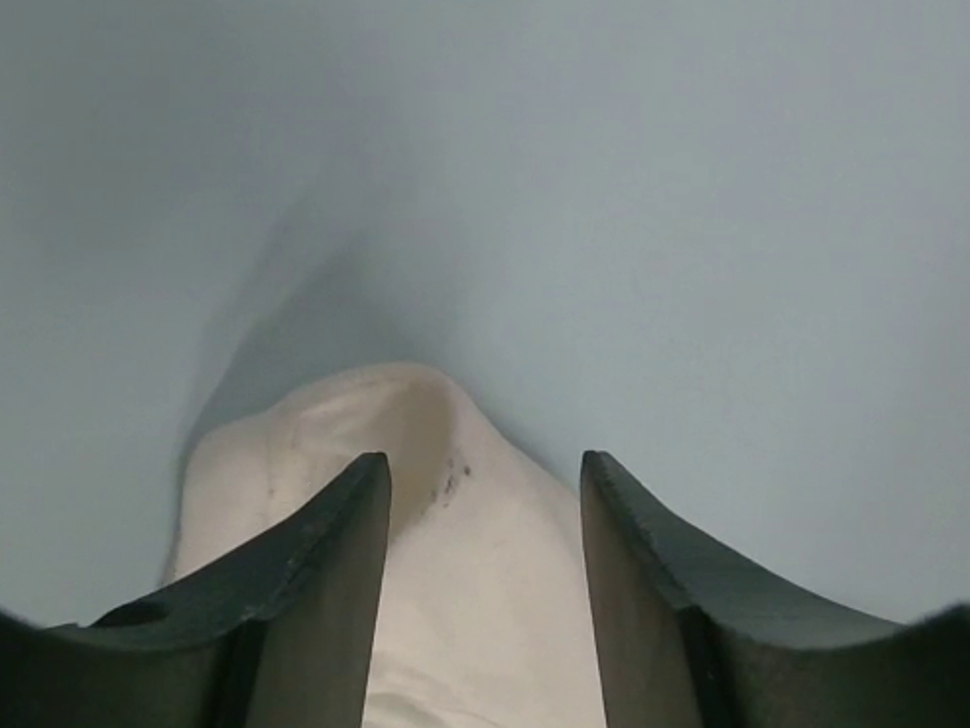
Q: does the cream fabric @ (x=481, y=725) fall within 53 millimetres of gripper tips
A: no
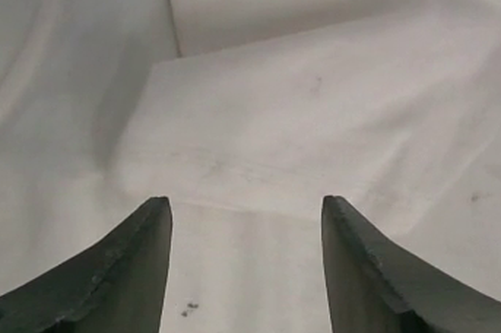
Q: does the cloth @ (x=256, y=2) fall within 200 millimetres of gripper tips
A: yes
